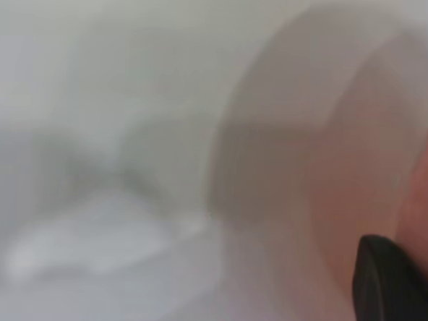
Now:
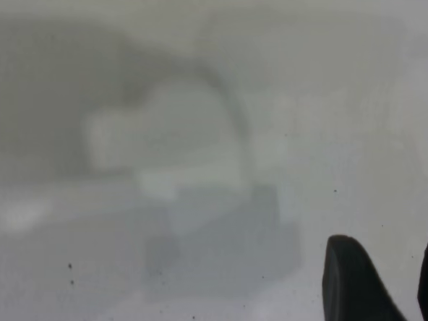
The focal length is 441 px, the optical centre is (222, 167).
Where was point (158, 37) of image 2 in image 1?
[137, 85]
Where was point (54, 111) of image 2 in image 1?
[17, 154]
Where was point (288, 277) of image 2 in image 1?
out of view
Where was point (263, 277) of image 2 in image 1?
out of view
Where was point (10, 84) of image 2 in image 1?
out of view
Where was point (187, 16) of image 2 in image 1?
[167, 67]
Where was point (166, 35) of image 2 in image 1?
[145, 83]
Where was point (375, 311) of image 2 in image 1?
on the gripper
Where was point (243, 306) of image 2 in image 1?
out of view
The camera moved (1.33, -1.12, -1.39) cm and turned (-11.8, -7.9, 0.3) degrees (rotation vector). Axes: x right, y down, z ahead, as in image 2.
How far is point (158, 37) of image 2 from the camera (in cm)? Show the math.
Match in image 1: (137, 85)
Lens distortion: small
Without the rotation = (137, 85) rotated by (11.8, 7.9, -0.3) degrees = (195, -12)
Parallax in y = -12 - 37 = -49 px
Pixels from centre = -12 - 167 = -179 px
Depth = (focal length · move down - pixels from centre · move ahead) / parallax = (441 · (-1.12) - (-179) · (-1.39)) / (-49) = (-493.92 - 248.81) / (-49) = -742.73 / (-49) = 15.2 cm
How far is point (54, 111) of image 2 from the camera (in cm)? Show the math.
Match in image 1: (17, 154)
Lens distortion: small
Without the rotation = (17, 154) rotated by (11.8, 7.9, -0.3) degrees = (82, 65)
Parallax in y = 65 - 111 = -46 px
Pixels from centre = 65 - 167 = -102 px
Depth = (focal length · move down - pixels from centre · move ahead) / parallax = (441 · (-1.12) - (-102) · (-1.39)) / (-46) = (-493.92 - 141.78) / (-46) = -635.7 / (-46) = 13.8 cm
